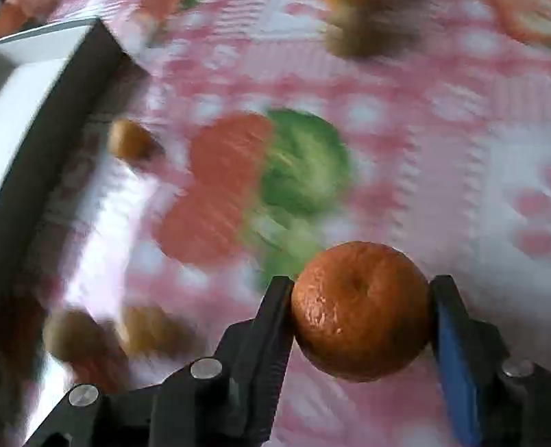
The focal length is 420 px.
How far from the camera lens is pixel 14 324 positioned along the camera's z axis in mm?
212

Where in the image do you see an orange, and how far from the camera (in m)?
[362,309], 0.097 m

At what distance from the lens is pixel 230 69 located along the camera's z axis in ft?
0.671

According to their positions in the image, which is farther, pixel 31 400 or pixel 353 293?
pixel 31 400

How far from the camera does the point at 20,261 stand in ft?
0.752

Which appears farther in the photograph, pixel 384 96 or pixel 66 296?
pixel 66 296

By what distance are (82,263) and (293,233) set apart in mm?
117

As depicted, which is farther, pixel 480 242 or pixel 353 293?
pixel 480 242

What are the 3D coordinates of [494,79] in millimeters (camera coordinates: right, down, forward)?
(84, -56, 142)

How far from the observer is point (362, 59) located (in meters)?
0.172

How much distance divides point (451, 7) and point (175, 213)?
0.157 meters

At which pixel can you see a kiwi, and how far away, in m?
[353, 34], 0.172 m

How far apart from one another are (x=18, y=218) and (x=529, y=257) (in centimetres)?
26.7

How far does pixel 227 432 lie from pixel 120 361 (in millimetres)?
120

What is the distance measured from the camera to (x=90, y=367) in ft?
0.572

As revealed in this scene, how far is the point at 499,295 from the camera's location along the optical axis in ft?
0.378

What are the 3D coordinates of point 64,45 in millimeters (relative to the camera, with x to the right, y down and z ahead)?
(-178, -135, 290)

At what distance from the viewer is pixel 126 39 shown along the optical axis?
0.270 m

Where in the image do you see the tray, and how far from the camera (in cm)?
(1, 140), 29.7 cm

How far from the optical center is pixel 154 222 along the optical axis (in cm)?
18.6
